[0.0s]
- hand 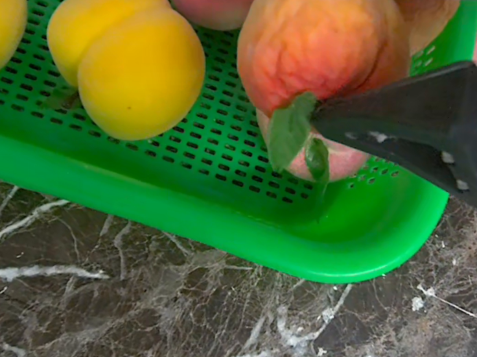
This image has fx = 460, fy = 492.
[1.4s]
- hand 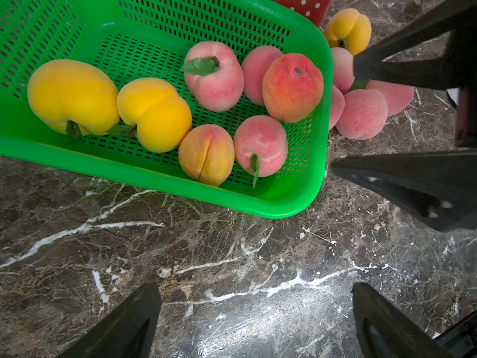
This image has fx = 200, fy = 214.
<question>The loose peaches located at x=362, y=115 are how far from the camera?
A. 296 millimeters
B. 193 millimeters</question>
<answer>A</answer>
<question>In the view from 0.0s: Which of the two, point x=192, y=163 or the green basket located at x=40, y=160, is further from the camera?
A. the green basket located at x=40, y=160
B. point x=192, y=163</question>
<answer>B</answer>
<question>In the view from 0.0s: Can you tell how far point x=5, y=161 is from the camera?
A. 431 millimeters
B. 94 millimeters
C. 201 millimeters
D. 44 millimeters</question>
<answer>C</answer>
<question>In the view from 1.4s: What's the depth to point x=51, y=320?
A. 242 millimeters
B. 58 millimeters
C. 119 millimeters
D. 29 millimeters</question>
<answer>A</answer>
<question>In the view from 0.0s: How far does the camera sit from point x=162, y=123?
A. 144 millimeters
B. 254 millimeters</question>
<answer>B</answer>
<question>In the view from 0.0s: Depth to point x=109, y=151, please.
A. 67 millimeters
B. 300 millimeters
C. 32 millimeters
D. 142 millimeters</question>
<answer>B</answer>
